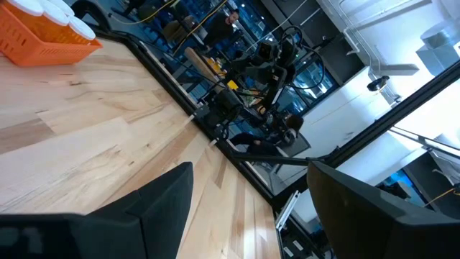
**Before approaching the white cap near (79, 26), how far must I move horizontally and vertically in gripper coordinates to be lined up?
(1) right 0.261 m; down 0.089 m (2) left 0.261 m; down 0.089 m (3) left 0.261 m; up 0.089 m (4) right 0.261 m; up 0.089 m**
(3)

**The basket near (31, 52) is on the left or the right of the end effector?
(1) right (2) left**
(2)

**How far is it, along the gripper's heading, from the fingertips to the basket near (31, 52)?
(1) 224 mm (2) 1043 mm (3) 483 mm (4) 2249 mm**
(1)

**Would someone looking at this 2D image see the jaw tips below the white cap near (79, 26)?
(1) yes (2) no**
(1)

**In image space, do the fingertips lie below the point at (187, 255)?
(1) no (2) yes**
(1)

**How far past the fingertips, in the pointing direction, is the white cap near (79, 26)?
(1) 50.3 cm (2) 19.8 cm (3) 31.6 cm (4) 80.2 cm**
(3)

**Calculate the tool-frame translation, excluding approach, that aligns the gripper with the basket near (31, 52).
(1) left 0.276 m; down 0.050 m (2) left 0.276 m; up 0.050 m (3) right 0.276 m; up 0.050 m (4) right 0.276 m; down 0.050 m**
(2)

